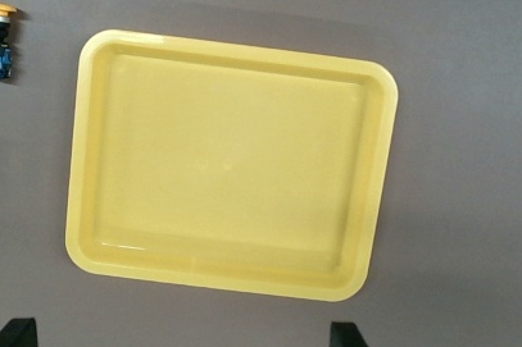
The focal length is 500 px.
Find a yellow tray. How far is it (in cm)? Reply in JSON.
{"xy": [228, 163], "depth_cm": 55.4}
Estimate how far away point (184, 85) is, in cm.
54.1
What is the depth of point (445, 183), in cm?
55.4
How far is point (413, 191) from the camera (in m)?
0.556
